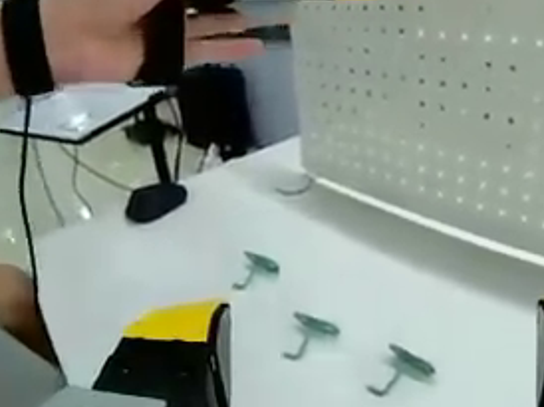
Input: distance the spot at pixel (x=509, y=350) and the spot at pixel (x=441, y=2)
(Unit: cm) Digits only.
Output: 33.0
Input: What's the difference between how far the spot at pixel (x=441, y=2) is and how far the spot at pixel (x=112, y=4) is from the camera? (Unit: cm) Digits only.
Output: 14.3
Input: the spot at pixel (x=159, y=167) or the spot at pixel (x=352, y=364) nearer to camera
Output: spot at pixel (x=352, y=364)
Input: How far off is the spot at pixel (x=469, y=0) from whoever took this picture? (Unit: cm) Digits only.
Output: 32.0
